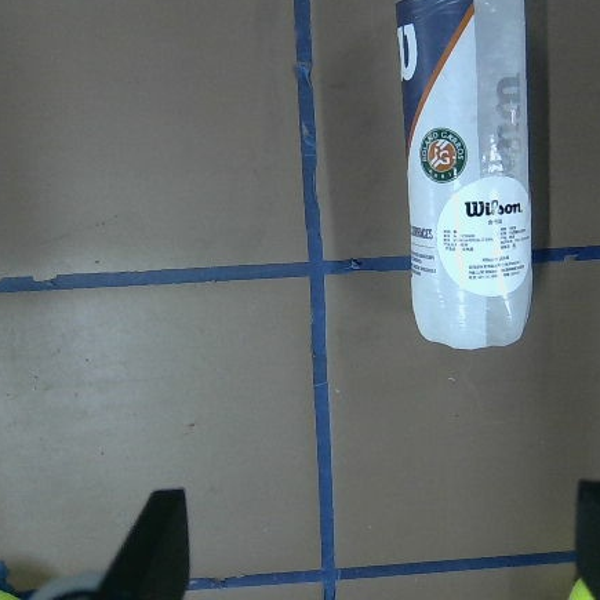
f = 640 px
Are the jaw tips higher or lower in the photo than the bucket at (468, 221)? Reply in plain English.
The jaw tips are lower in the photo.
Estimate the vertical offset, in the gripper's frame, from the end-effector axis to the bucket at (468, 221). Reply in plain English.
The up/down offset of the bucket at (468, 221) from the tool axis, in the tool frame, is 0.066 meters up.
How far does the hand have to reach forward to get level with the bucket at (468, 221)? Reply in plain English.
Counting only the direction the gripper points, the bucket at (468, 221) is ahead of the jaw tips by 0.211 meters.
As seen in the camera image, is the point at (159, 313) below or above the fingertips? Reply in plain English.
In the camera image, the point at (159, 313) is above the fingertips.
